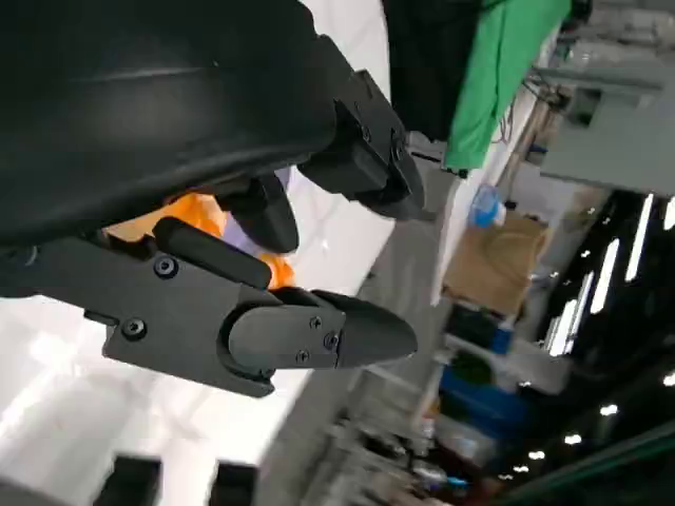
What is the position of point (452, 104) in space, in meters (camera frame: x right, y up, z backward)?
(0.201, 0.275, -0.757)

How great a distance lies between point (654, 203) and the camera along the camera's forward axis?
4.117 metres

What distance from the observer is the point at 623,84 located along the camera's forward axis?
1.121m

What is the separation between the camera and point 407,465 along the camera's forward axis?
11.258 feet

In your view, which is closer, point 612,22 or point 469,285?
point 469,285

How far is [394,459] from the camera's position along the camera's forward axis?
136.09 inches

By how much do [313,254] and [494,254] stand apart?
837mm

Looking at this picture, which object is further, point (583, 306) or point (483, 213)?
point (583, 306)

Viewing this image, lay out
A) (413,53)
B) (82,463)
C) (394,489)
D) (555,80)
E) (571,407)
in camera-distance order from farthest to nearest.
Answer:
(571,407) > (394,489) > (555,80) > (413,53) > (82,463)

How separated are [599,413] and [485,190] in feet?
11.796

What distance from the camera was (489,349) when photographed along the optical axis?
489.1 cm

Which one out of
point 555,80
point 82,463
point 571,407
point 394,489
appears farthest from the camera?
point 571,407

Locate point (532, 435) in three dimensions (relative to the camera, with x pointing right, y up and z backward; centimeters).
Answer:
(198.1, -191.0, -431.9)

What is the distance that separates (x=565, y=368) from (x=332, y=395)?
2.832m

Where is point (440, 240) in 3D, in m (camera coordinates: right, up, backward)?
(0.252, 0.036, -1.081)

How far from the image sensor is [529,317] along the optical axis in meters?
4.872

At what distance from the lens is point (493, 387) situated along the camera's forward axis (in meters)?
4.677

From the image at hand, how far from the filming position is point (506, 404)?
14.897 feet

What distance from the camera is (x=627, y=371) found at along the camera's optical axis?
3.850 metres

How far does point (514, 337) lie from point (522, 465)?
136.7cm

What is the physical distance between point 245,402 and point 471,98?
2.003 feet

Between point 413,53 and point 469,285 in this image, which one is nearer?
point 413,53

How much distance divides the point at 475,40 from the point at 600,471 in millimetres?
3949
